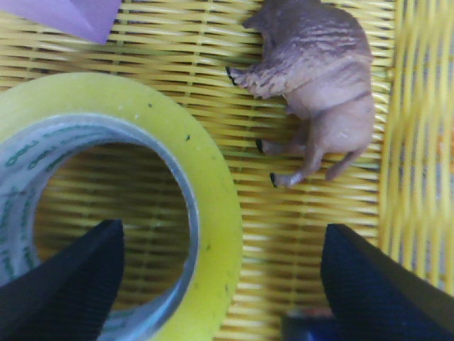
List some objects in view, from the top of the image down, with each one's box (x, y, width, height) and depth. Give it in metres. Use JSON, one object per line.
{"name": "brown toy animal", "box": [227, 0, 148, 187], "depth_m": 0.149}
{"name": "yellow tape roll", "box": [0, 73, 242, 268], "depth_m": 0.129}

